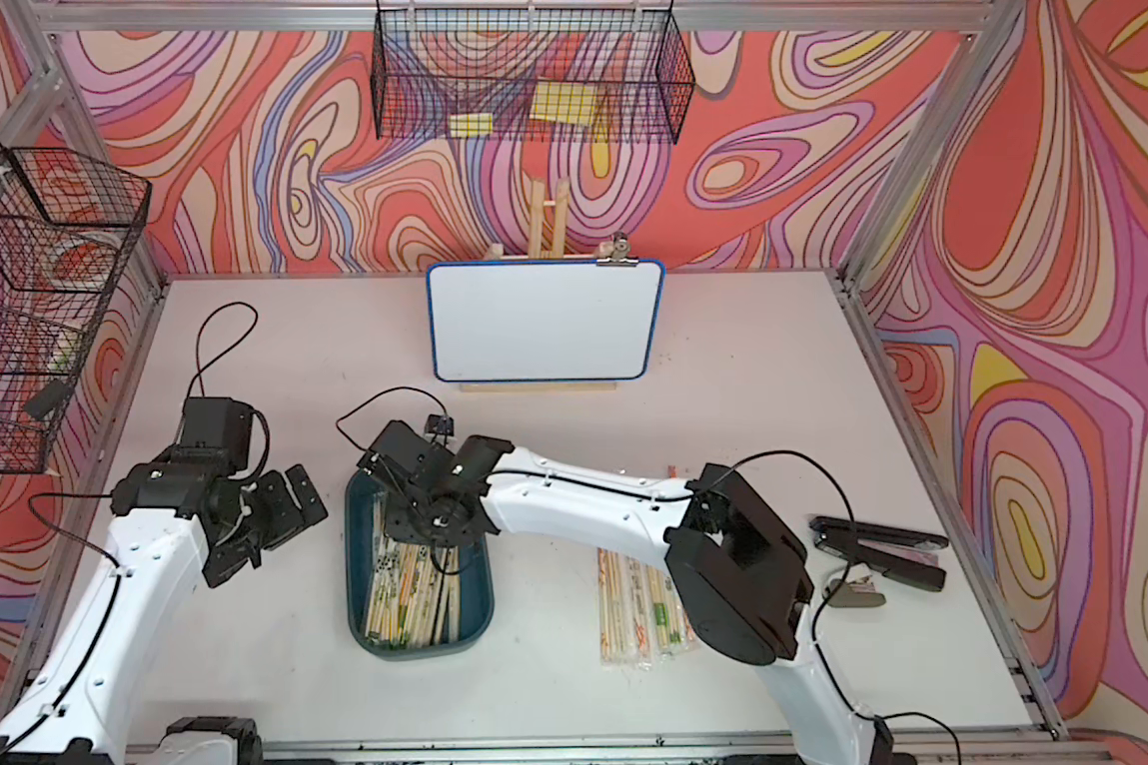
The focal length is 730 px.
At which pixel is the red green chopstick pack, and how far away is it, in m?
(612, 571), 0.902 m
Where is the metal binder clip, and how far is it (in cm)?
(616, 252), 88.5 cm
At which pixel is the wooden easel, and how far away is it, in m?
(555, 249), 0.913 m
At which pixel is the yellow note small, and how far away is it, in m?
(480, 125), 0.843 m
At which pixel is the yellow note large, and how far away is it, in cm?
(553, 101), 91.1 cm
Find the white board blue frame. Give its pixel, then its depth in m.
(521, 321), 0.964 m
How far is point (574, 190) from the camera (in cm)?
114.6
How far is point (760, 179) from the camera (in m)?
1.133
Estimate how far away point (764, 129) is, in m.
1.065
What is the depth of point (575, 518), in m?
0.582
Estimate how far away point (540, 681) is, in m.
0.834
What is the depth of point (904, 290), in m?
1.136
